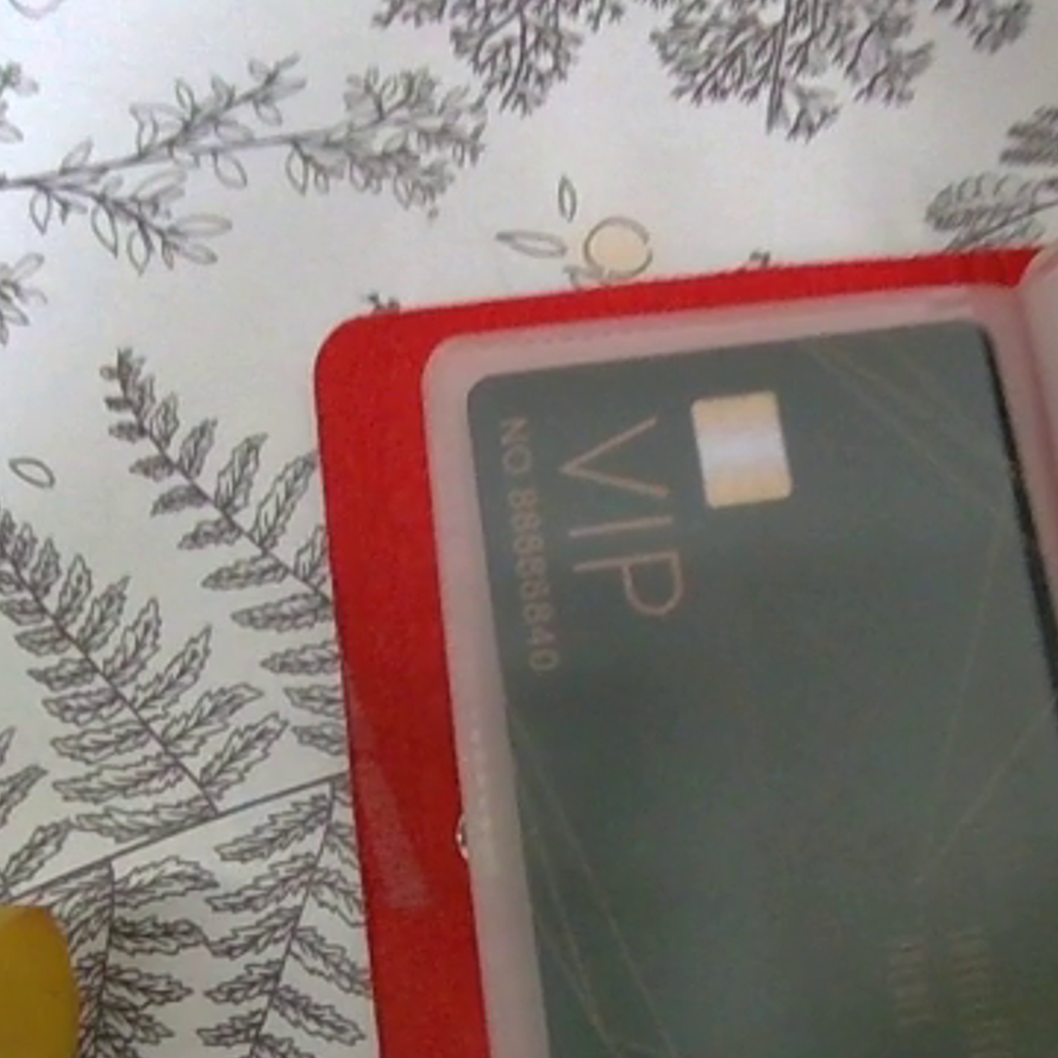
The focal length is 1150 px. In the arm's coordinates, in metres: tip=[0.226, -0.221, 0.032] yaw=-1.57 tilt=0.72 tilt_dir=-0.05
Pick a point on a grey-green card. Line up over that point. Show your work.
Grey-green card: pixel (839, 974)
Going straight down, the gripper lands at: (633, 941)
Error right in the image ≈ 0.019 m
Error up in the image ≈ -0.003 m
Image right, in the arm's axes = (cos(yaw), sin(yaw)) = (cos(-1.57), sin(-1.57)) = (0.001, -1.000)
Image up, in the arm's axes = (-sin(yaw), cos(yaw)) = (1.000, 0.001)
Move = error right × image right + error up × image up = 0.019 × (0.001, -1.000) + (-0.003) × (1.000, 0.001) = (-0.003, -0.019) m
New position = tip + move = (0.226, -0.221) + (-0.003, -0.019) = (0.223, -0.240) m
Distance to move = √((-0.003)² + (-0.019)²) = 0.019 m
Lined up before the move (within 0.02 m)? 0.019 < 0.02, so yes
